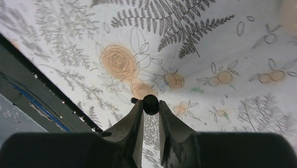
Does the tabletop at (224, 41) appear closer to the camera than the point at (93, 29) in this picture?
yes
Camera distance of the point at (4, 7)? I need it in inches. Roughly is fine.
6 in
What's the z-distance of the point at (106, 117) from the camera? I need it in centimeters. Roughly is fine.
23 cm
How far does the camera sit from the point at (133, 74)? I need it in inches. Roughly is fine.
6 in
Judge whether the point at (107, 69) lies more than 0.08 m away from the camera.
yes
